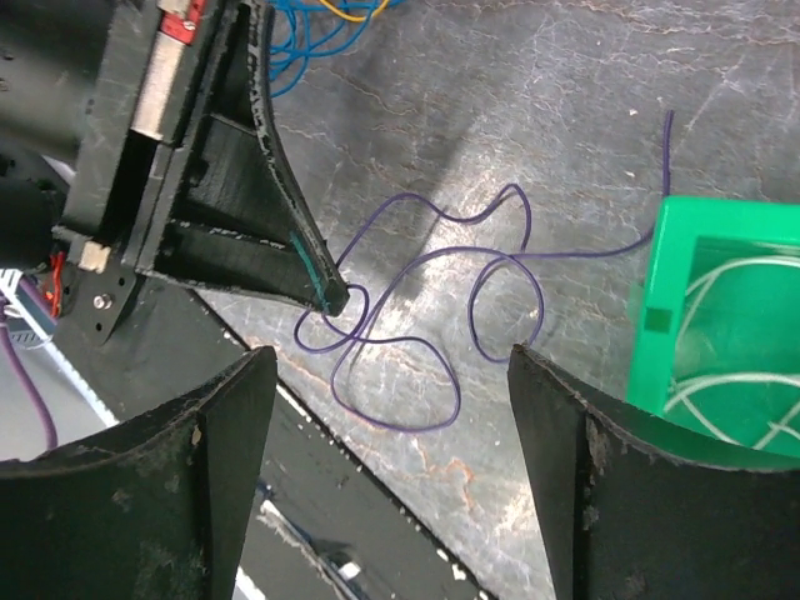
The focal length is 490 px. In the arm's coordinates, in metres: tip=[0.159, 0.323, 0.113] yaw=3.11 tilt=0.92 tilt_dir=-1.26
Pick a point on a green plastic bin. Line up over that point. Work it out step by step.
Green plastic bin: pixel (729, 350)
Where the gripper would land: (473, 330)
Error right in the image ≈ 0.106 m
Error up in the image ≈ -0.005 m
Image right, in the arm's axes = (cos(yaw), sin(yaw)) = (cos(3.11), sin(3.11)) = (-1.000, 0.032)
Image up, in the arm's axes = (-sin(yaw), cos(yaw)) = (-0.032, -1.000)
Move = error right * image right + error up * image up = 0.106 * (-1.000, 0.032) + (-0.005) * (-0.032, -1.000) = (-0.106, 0.008) m
Goal = tip + move = (0.159, 0.323) + (-0.106, 0.008) = (0.053, 0.331) m
Distance to move = sqrt((-0.106)^2 + 0.008^2) = 0.106 m
Lined up already (within 0.02 m)? 0.106 >= 0.02, so no
